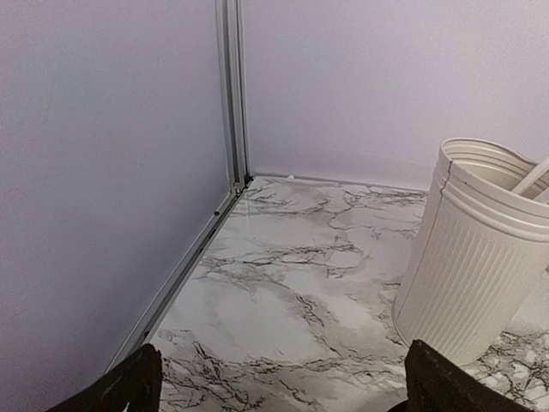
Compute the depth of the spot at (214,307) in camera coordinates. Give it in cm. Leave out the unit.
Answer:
25.5
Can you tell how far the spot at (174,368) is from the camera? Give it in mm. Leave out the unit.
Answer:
199
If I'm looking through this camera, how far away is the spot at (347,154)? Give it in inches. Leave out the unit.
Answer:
18.6
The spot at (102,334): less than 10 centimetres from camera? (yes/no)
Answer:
No.
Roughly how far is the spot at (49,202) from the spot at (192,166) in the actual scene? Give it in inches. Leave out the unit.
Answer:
9.1
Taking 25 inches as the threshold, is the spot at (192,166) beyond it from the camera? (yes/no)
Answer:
No.
